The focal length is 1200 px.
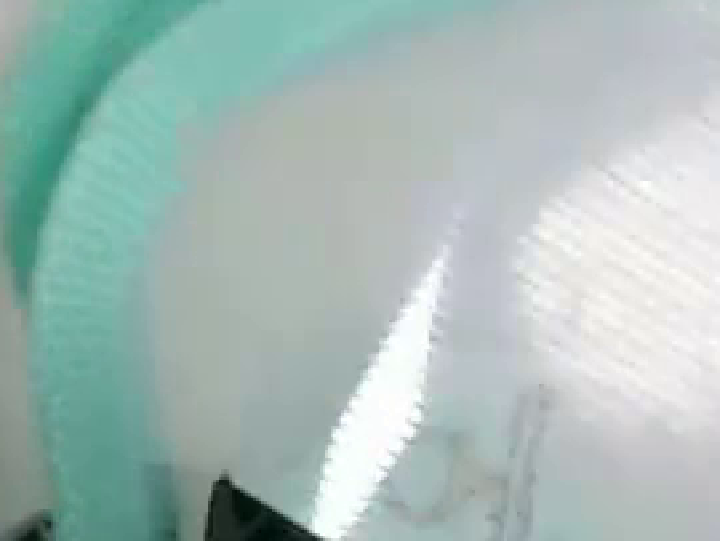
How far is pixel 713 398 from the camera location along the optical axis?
0.161 m

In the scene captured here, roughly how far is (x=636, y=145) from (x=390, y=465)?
0.162ft

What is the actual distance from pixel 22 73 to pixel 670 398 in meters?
0.092

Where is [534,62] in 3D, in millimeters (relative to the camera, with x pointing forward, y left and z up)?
(142, -20, 24)

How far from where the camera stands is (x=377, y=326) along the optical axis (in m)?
0.148

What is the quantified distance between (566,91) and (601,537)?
0.059 meters

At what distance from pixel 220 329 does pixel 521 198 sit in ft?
0.128

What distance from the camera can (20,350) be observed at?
0.533 ft

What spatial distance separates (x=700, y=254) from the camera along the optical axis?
0.526 ft

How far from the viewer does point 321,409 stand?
0.491 ft

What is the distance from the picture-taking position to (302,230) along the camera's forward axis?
0.143 metres

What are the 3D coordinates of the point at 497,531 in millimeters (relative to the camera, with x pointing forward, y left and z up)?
(159, -18, -34)

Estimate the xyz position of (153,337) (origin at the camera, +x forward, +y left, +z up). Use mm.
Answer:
(142, 25, -8)

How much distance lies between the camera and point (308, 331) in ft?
0.481

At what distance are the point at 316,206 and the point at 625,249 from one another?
39 mm

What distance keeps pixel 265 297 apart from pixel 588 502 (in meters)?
0.051

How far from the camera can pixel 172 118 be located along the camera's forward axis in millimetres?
135

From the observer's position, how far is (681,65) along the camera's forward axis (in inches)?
5.89
